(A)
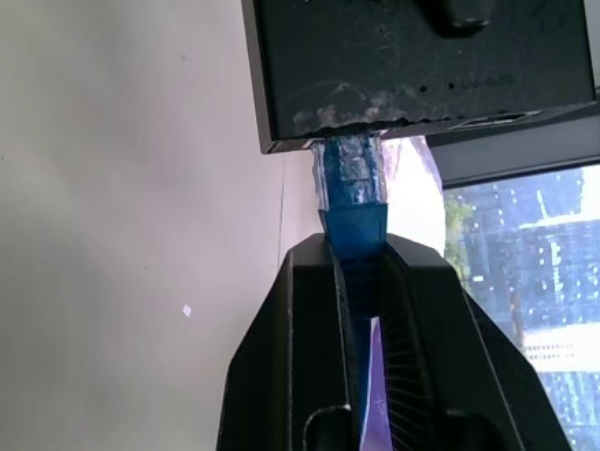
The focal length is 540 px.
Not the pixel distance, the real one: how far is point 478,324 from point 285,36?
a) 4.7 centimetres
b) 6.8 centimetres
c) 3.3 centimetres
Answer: a) 4.7 centimetres
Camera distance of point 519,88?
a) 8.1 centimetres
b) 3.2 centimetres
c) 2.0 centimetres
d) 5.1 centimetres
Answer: a) 8.1 centimetres
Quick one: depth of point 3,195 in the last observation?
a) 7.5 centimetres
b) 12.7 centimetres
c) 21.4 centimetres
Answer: b) 12.7 centimetres
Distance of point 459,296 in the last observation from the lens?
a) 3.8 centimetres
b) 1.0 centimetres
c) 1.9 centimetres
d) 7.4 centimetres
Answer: d) 7.4 centimetres
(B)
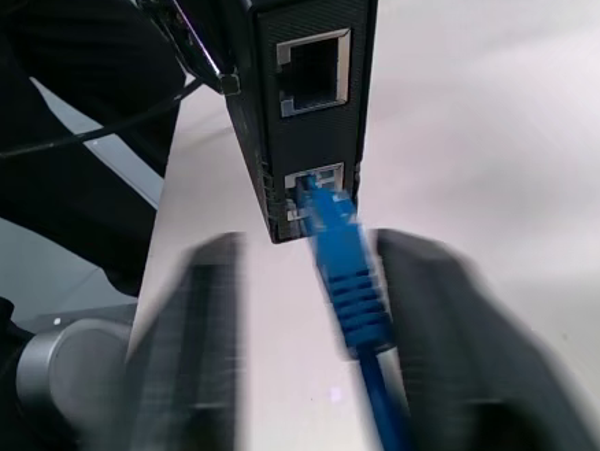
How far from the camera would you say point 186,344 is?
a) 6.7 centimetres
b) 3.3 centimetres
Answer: a) 6.7 centimetres
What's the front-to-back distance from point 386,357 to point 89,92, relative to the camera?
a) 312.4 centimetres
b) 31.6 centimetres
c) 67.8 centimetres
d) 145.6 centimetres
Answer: c) 67.8 centimetres
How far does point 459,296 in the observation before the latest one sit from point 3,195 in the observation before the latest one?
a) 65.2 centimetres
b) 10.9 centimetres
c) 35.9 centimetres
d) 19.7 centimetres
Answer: b) 10.9 centimetres
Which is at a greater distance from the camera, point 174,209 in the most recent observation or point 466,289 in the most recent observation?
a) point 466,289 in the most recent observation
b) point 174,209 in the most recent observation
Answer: b) point 174,209 in the most recent observation
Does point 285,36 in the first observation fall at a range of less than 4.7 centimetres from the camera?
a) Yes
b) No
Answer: b) No
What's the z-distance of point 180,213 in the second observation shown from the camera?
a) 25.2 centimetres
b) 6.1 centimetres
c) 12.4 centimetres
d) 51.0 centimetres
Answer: a) 25.2 centimetres
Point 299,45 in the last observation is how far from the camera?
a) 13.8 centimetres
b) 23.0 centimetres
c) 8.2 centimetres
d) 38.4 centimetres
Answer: c) 8.2 centimetres
